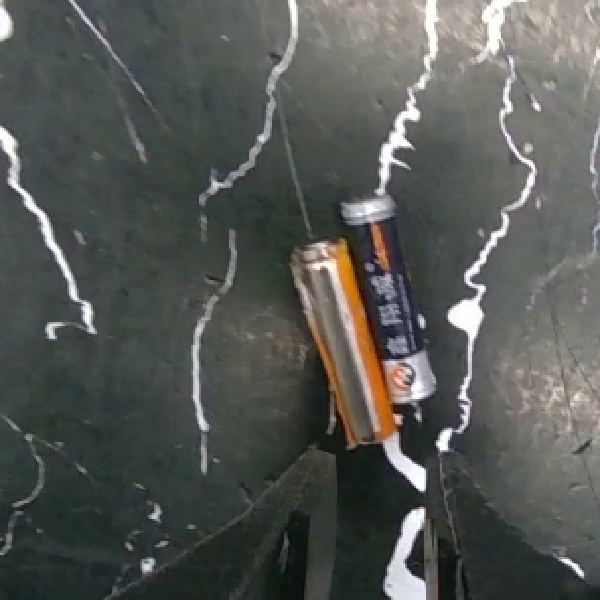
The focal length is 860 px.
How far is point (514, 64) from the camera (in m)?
0.168
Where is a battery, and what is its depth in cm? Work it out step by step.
Position in the image: (368, 214)
Opposite edges: (366, 200), (414, 401)
Size in pixels = sqrt((414 - 366)^2 + (401 - 200)^2) = 207 px
True size ≈ 4.3 cm
Distance = focal length * true size / size in pixels = 860 * 4.3 / 207 = 17.9 cm
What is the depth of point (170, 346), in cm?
18.3
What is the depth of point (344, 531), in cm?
19.6
